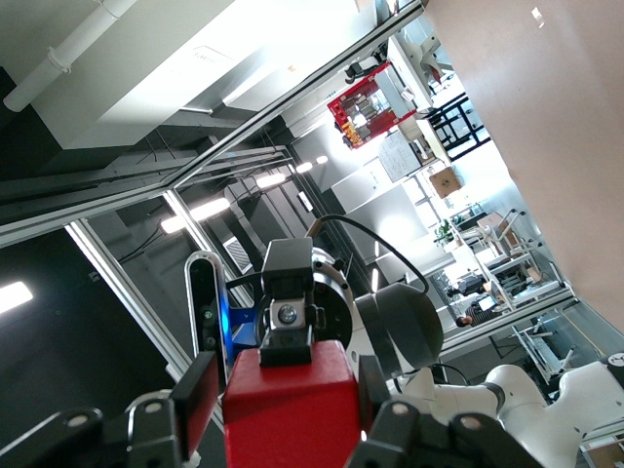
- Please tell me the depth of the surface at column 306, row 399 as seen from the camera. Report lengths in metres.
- approx. 0.134 metres
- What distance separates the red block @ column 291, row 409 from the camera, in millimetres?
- approx. 133 millimetres
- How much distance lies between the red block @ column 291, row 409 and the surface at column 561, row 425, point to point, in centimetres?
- approx. 85.0 centimetres
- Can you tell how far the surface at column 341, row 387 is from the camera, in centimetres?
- approx. 13.5 centimetres
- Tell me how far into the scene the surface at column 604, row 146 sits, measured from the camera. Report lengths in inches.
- approx. 25.9 inches
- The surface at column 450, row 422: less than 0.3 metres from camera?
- yes
